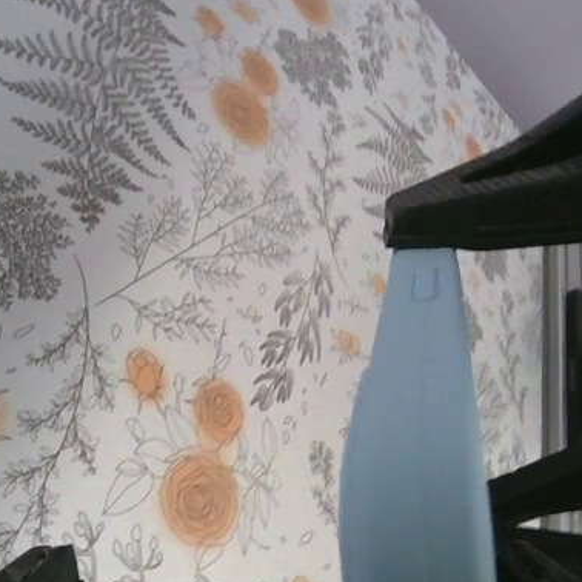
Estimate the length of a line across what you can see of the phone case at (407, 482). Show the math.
Physical size ≈ 1.6 cm
Edges: (341, 488), (485, 477)
Apparent size = √((485 - 341)² + (488 - 477)²) = 144 px
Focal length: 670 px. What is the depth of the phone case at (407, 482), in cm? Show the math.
Distance from the camera = focal length × physical size / apparent size = 670 × 1.6 / 144 = 7.4 cm
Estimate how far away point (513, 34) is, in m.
0.64
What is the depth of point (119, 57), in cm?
32.1
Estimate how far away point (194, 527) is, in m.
0.27
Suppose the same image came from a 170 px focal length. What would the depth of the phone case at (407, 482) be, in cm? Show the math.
Distance from the camera = focal length × physical size / apparent size = 170 × 1.6 / 144 = 1.9 cm
